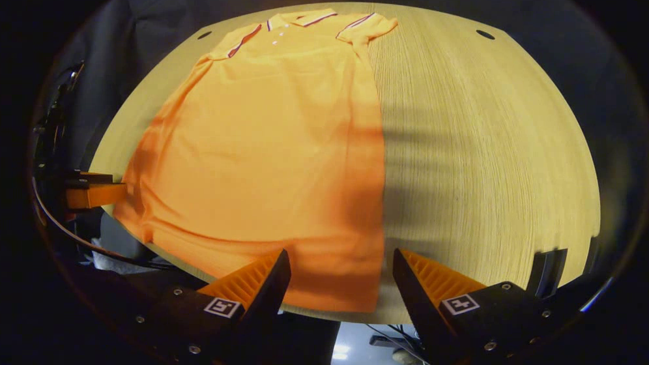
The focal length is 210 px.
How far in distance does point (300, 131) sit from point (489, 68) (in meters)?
0.342

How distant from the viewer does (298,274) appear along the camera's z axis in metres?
0.158

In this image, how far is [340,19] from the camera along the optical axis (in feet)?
1.045

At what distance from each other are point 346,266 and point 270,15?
0.674m

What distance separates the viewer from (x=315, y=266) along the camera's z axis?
158 mm

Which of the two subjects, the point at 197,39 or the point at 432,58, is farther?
the point at 197,39

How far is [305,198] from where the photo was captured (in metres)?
0.181

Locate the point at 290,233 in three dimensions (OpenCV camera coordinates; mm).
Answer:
(-28, 48, 171)

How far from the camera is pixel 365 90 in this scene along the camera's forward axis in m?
0.218

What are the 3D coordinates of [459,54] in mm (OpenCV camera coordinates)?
(232, -247, 240)

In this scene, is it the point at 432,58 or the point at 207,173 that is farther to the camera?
the point at 432,58

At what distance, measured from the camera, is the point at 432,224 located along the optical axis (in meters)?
0.159

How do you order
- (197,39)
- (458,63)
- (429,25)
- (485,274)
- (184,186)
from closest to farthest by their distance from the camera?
1. (485,274)
2. (184,186)
3. (458,63)
4. (429,25)
5. (197,39)

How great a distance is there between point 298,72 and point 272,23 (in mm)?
280

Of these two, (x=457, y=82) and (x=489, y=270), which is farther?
(x=457, y=82)

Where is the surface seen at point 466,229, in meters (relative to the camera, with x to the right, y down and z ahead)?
(0.125, 0.050, 0.152)

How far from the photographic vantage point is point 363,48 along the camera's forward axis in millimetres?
257

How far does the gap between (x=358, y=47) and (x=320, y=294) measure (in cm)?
35.9

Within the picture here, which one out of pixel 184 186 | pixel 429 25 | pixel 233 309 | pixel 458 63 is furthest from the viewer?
pixel 429 25

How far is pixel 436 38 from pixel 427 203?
362mm

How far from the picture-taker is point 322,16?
0.322 meters

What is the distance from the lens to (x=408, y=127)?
0.196 m
